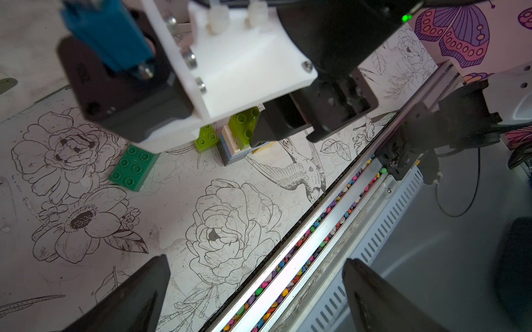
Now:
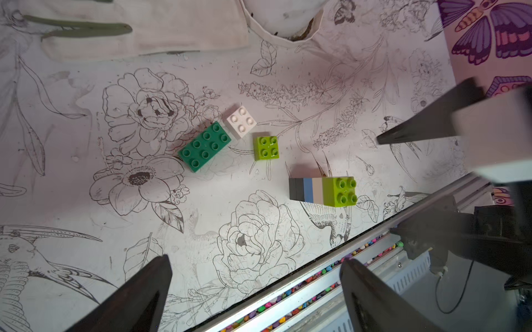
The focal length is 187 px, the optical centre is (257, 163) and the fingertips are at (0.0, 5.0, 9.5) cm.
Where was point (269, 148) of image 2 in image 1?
[205, 135]
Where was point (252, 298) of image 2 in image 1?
[246, 285]
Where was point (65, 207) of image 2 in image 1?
[13, 279]
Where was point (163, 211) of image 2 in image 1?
[119, 240]
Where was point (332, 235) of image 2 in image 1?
[308, 191]
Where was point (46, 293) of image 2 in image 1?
out of view
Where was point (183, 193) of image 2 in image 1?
[134, 215]
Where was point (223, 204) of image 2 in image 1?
[181, 208]
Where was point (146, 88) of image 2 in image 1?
[56, 131]
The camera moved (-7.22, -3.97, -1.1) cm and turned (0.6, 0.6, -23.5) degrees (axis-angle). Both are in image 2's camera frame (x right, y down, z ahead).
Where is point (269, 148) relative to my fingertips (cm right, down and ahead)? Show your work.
In image 1: (205, 135)
Lens distortion: small
Corrected for the turn = (205, 135) rotated by (-0.6, -0.6, 23.5) degrees = (218, 118)
Disparity in x = 218 - 269 = -51 px
Pixels from centre = 218 - 257 = -39 px
Depth = (focal length * move right - pixels from centre * move ahead) / disparity = (187 * (-7.22) - (-39) * (-1.1)) / (-51) = (-1350.14 - 42.9) / (-51) = -1393.04 / (-51) = 27.3 cm
Right of the camera ≈ 1.6 cm
Down from the camera ≈ -2.0 cm
Offset = (right, down, depth) - fingertips = (1.6, -2.0, 27.3) - (0.0, 5.0, 9.5) = (1.6, -7.0, 17.8) cm
If I closed now, would that point be between the fingertips? no
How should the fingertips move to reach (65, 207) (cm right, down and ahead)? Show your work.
In image 1: (13, 279)
Lens distortion: small
Corrected for the turn = (13, 279) rotated by (-0.6, -0.6, 23.5) degrees = (-20, 174)
Disparity in x = -20 - 65 = -85 px
Pixels from centre = -20 - 257 = -277 px
Depth = (focal length * move right - pixels from centre * move ahead) / disparity = (187 * (-7.22) - (-277) * (-1.1)) / (-85) = (-1350.14 - 304.7) / (-85) = -1654.84 / (-85) = 19.5 cm
Right of the camera ≈ -20.1 cm
Down from the camera ≈ 4.4 cm
Offset = (right, down, depth) - fingertips = (-20.1, 4.4, 19.5) - (0.0, 5.0, 9.5) = (-20.1, -0.6, 10.0) cm
If I closed now, would that point be between the fingertips? no
